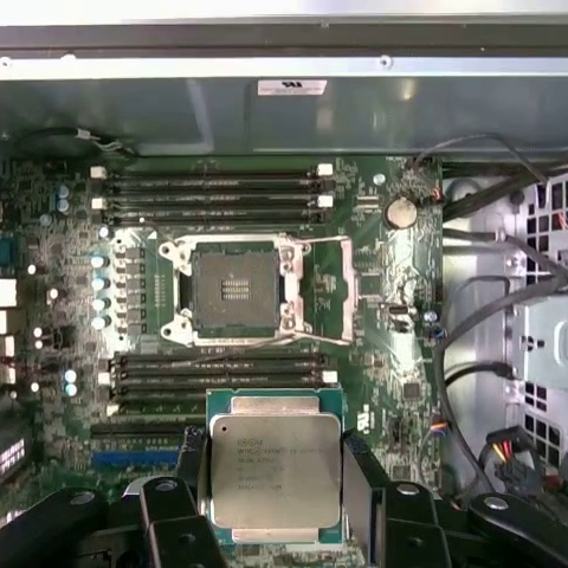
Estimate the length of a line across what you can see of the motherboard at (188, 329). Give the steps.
Physical size ≈ 29.1 cm
Edges: (14, 334), (439, 324)
Size in the image = sqrt((439 - 14)^2 + (334 - 324)^2) = 425 px
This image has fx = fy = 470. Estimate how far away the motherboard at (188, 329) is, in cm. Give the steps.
Distance = focal length * physical size / size in the image = 470 * 29.1 / 425 = 32.2 cm
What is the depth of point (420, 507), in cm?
10.1
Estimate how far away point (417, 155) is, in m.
0.321
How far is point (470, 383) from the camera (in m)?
0.340
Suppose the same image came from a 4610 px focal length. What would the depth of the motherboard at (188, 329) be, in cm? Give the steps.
Distance = focal length * physical size / size in the image = 4610 * 29.1 / 425 = 315.6 cm
